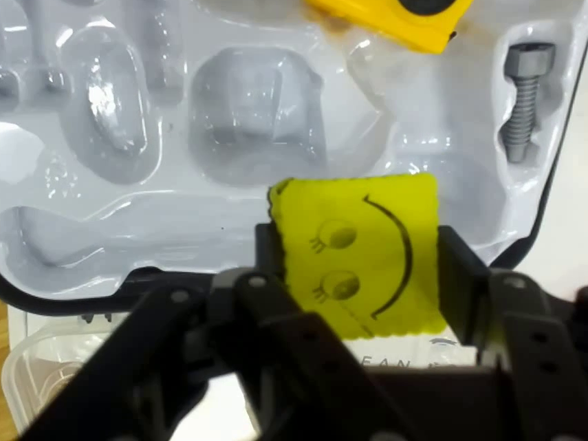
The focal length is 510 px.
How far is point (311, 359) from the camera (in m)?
0.090
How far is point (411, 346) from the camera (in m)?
0.359
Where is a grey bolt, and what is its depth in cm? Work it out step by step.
Location: (524, 101)
Opposite edges: (506, 154), (534, 42)
Size in the image = √((534 − 506)² + (154 − 42)²) = 115 px
True size ≈ 4.9 cm
Depth = focal length × true size / size in the image = 510 × 4.9 / 115 = 21.7 cm
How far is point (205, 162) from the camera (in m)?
0.237
